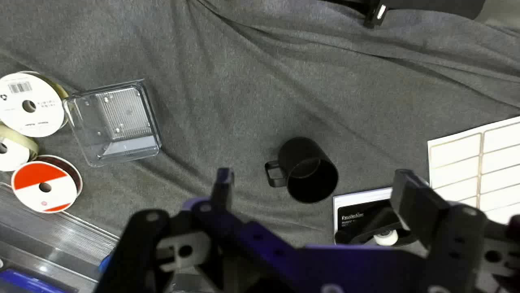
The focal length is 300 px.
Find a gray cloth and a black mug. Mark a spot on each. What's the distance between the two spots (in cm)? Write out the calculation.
Gray cloth: at (268, 71), depth ≈ 48.6 cm
Black mug: at (307, 171), depth ≈ 52.8 cm
Offset across the image ≈ 18.0 cm
Depth offset = 52.8 − 48.6 = 4.2 cm
Total distance = √(offset across the image² + depth offset²) = √(18.0² + 4.2²) = 18.5 cm
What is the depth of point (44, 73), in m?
0.452
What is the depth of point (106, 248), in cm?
59.5
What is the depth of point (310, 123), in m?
0.531
